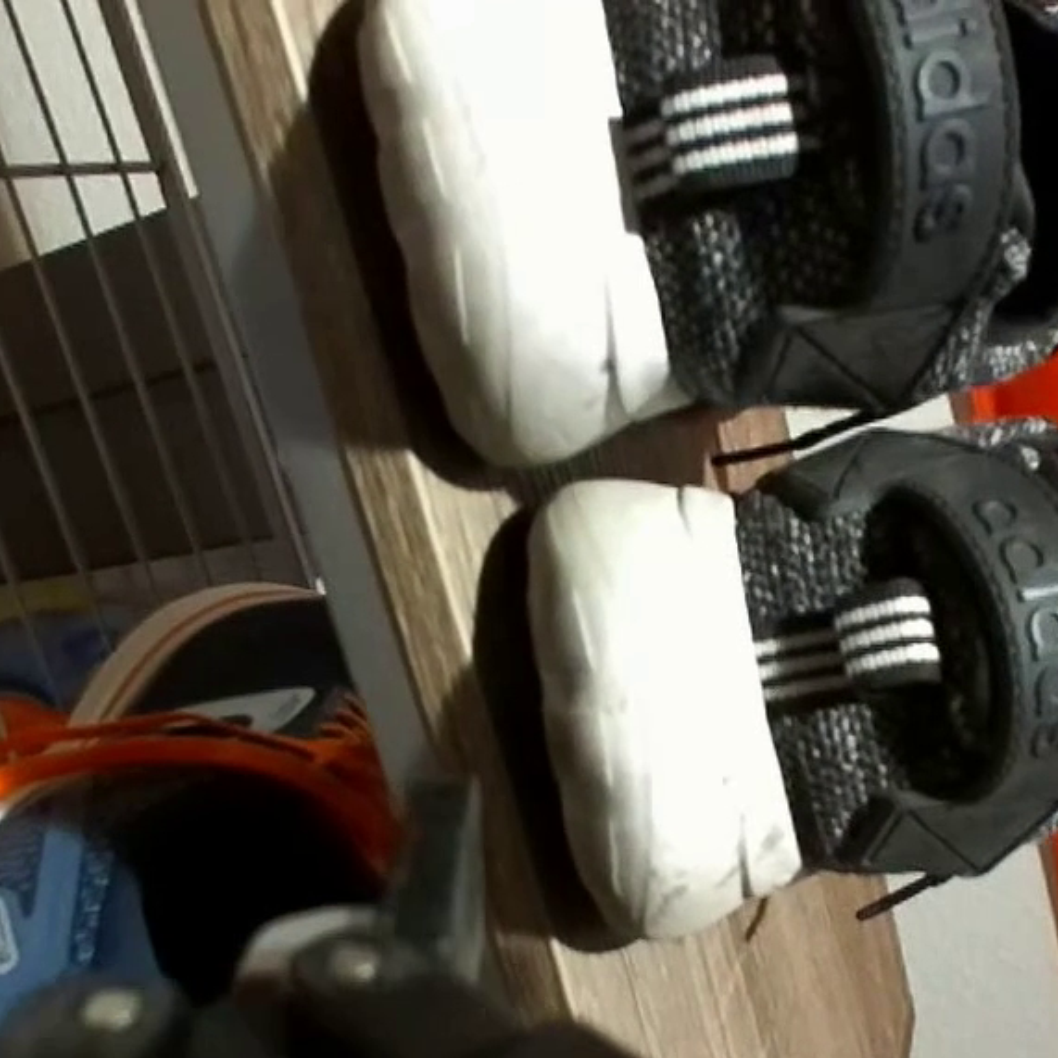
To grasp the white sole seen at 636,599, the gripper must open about 34 millimeters.
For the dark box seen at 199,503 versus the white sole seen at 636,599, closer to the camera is the white sole.
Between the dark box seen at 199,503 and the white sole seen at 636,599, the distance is 695 millimeters.
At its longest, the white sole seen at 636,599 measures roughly 78 millimeters.
